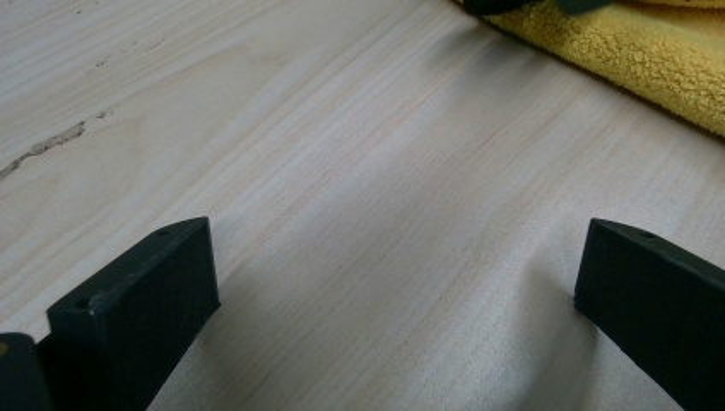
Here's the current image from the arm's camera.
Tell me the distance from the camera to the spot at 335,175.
Approximately 0.11 meters.

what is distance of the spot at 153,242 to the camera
Approximately 0.07 meters.

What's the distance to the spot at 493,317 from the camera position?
Approximately 0.09 meters.

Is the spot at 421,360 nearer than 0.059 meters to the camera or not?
No.

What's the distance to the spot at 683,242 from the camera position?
Approximately 0.10 meters.

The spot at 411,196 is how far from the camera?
Approximately 0.11 meters.

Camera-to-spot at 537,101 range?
Approximately 0.13 meters.

